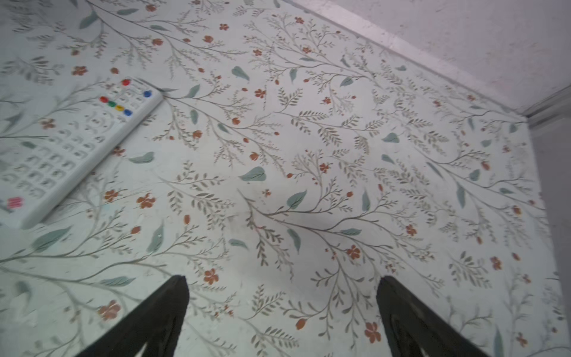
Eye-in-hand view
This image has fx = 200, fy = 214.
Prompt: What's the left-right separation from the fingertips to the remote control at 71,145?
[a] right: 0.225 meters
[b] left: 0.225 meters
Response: b

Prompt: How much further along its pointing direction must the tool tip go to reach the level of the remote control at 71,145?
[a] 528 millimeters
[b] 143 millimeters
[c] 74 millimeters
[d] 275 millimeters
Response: b

